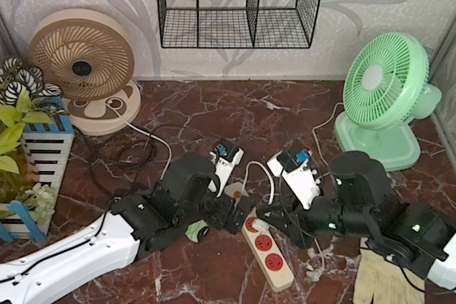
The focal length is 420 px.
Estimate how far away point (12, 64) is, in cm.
88.5
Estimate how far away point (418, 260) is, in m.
0.515
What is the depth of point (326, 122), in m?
1.123
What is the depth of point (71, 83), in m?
0.989
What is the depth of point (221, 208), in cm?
71.1
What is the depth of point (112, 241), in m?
0.535
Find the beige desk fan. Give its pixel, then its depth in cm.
(85, 55), 93.6 cm
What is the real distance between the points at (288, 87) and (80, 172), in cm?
61.8
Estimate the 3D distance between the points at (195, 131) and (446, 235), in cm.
69.3
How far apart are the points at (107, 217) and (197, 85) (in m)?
0.706
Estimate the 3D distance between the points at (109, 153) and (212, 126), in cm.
28.0
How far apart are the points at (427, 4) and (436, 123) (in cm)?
32.8
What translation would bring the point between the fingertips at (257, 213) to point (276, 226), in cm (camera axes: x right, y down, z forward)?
2.7, 1.4, -3.0
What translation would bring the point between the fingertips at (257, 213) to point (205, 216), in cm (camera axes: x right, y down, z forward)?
-8.8, 0.0, -1.8
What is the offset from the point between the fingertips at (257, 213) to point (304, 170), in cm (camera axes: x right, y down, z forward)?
6.1, -8.3, -7.7
